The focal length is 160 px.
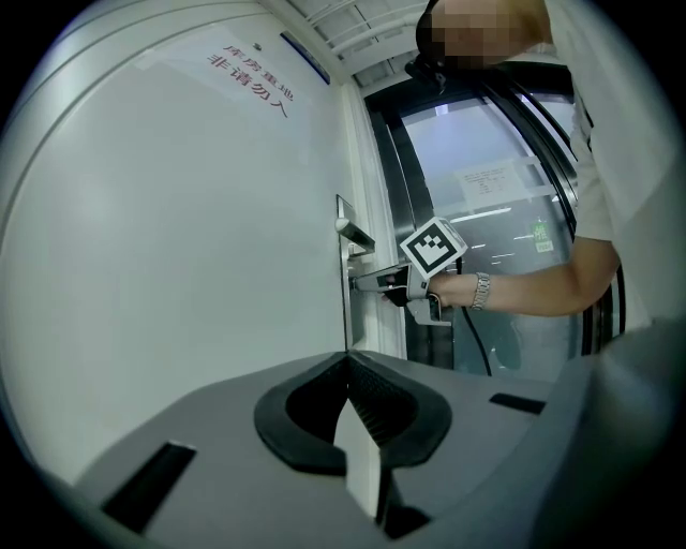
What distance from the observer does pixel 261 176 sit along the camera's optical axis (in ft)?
0.60

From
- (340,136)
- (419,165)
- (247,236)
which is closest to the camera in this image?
(247,236)

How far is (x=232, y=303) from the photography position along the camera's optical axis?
5.51 inches

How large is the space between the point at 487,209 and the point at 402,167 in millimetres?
506

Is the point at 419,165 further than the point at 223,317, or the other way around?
the point at 419,165

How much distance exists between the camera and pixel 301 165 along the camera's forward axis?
0.26 metres

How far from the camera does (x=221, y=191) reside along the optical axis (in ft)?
0.45

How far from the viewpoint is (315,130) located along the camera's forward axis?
30.8 centimetres

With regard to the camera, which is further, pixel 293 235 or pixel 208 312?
pixel 293 235

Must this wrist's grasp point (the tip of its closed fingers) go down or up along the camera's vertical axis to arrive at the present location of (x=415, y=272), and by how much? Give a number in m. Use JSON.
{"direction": "up", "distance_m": 0.052}

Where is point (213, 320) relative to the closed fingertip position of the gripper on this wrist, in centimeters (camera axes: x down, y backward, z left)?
(-0.9, -1.2, 12.6)

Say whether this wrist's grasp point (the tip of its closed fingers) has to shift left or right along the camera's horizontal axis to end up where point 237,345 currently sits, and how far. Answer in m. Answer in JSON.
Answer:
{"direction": "left", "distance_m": 0.113}

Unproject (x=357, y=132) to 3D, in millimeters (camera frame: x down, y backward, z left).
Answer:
(-507, -479, -52)

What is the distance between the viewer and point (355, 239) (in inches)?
9.77

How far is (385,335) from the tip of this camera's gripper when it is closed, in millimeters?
296

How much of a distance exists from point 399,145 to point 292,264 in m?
1.08

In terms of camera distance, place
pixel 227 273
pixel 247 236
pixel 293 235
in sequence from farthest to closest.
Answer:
1. pixel 293 235
2. pixel 247 236
3. pixel 227 273

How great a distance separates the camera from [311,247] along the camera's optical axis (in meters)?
0.25

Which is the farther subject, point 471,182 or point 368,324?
point 471,182

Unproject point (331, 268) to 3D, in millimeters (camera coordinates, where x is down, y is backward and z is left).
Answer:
(-6, -293, 21)

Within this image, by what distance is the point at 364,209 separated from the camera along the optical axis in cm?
40.8

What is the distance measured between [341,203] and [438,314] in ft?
0.98

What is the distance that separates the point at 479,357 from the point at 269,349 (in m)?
0.83

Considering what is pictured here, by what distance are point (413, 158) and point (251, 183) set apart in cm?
96.8

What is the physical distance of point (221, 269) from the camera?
135mm

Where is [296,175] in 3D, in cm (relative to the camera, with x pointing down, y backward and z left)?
(-16.2, -24.1, 7.8)

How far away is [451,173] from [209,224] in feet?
3.22
